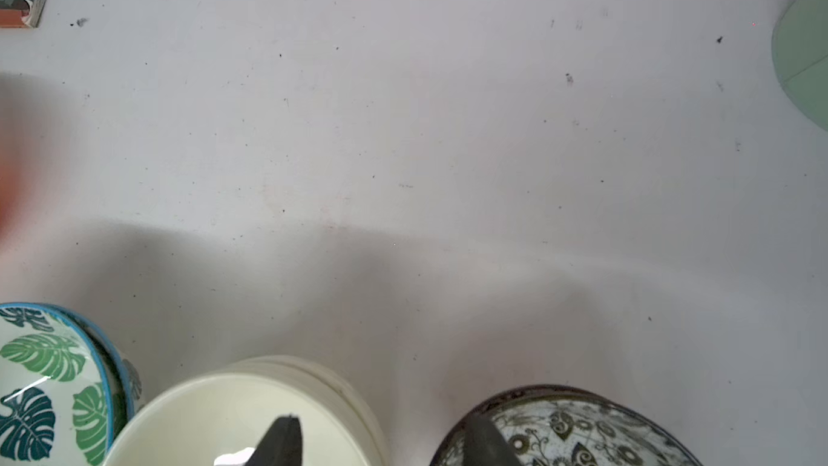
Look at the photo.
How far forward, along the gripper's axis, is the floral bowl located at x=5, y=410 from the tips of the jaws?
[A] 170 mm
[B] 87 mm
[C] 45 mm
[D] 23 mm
B

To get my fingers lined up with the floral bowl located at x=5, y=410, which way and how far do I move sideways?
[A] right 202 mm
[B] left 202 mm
B

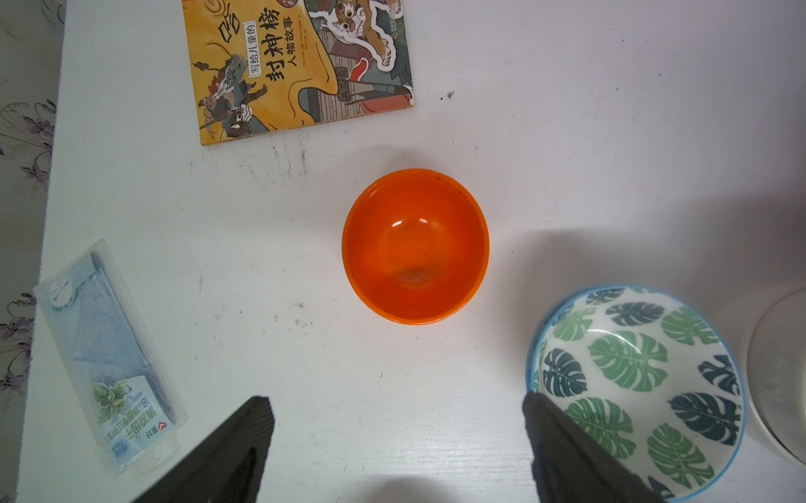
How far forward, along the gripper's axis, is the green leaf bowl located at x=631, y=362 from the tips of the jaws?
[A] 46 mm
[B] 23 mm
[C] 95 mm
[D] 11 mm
C

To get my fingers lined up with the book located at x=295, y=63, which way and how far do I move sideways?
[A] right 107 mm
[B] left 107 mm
B

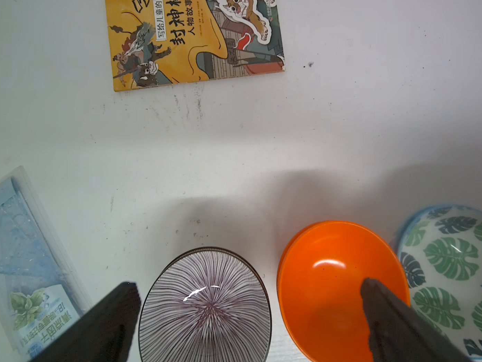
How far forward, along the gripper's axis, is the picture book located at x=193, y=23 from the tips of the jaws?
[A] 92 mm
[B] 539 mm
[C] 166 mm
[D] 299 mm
D

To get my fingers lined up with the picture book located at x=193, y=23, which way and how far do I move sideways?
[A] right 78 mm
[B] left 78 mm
B

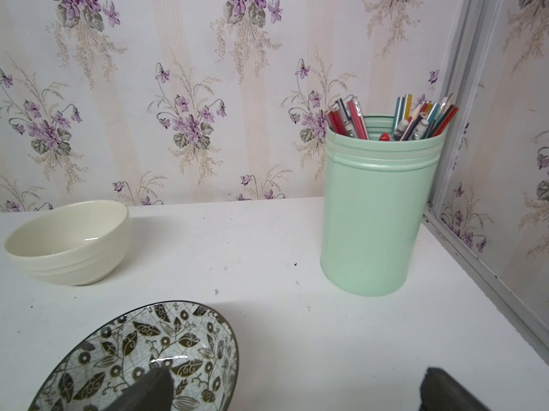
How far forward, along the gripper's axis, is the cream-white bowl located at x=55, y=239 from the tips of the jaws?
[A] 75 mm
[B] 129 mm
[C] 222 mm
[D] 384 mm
C

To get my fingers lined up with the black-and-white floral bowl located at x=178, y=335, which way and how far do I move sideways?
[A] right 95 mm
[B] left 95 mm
B

